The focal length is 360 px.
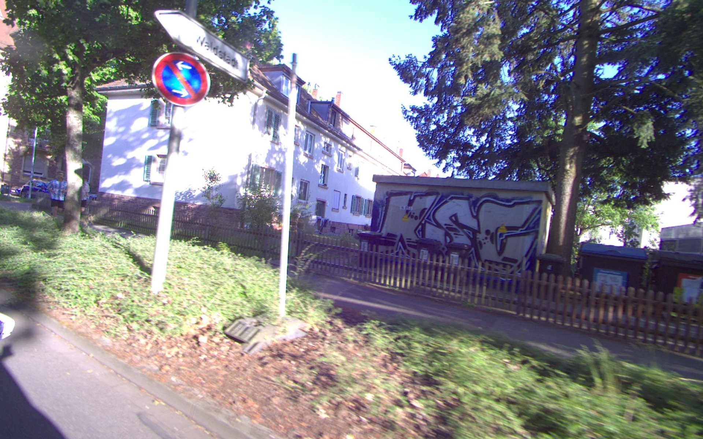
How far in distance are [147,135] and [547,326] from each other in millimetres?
20118

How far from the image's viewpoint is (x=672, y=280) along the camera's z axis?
24.7 feet

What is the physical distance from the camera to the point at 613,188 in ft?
55.0

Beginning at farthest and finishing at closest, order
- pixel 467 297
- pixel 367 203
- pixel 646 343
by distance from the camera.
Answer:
pixel 367 203, pixel 467 297, pixel 646 343

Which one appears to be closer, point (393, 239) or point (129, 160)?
point (393, 239)

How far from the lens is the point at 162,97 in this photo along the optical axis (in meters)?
4.10

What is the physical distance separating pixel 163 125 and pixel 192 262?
16.5 meters

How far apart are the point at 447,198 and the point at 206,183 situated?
12.0 metres

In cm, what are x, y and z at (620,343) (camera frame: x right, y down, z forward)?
(405, 167, 548)

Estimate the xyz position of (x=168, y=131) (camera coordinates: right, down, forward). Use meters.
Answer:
(-9.39, -4.79, 18.38)

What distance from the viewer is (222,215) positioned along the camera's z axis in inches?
657

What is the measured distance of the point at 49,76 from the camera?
22.8ft

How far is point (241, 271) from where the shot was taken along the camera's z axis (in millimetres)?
5270

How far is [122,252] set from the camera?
5.26 meters

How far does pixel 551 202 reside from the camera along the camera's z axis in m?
10.8

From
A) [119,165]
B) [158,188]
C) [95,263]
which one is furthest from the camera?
[119,165]

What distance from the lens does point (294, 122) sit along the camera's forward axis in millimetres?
3786

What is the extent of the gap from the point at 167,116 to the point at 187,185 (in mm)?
4083

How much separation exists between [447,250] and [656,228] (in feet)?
106

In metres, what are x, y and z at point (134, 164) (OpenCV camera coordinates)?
(-11.68, -3.35, 19.35)

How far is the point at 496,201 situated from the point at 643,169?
788 cm

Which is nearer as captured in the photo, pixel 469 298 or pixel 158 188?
pixel 469 298
